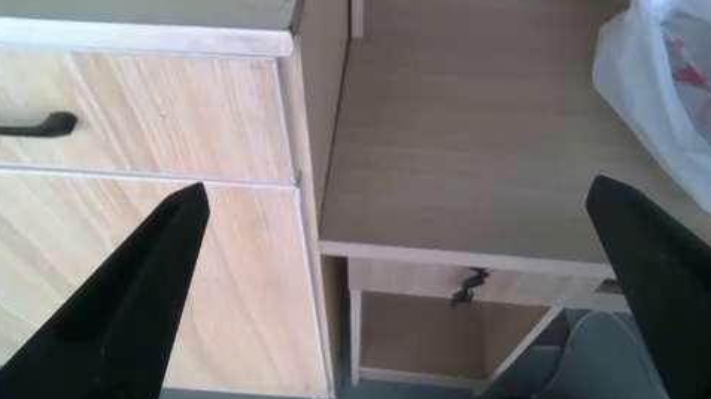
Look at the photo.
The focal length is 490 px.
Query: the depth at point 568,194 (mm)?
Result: 521 mm
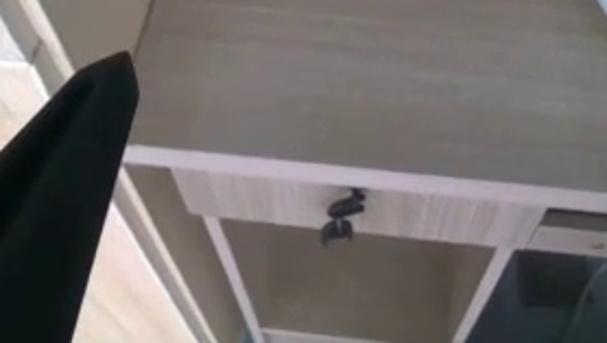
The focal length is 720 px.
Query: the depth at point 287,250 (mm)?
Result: 1047 mm
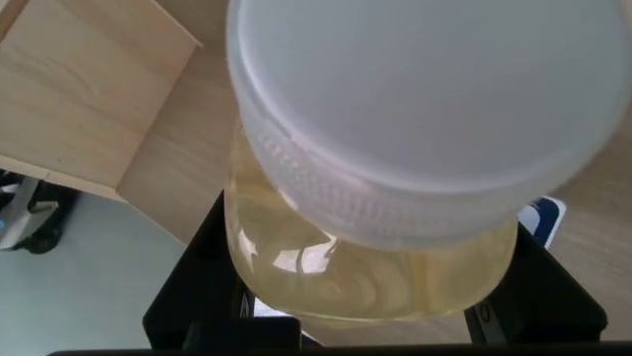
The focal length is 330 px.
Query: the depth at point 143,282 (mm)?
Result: 1424 mm
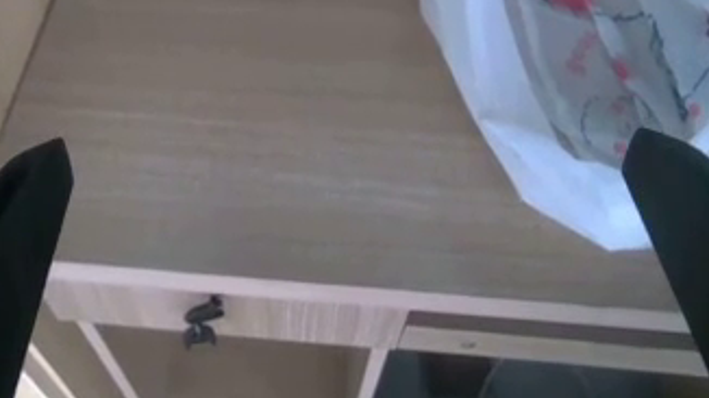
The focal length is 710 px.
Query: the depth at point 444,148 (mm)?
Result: 529 mm
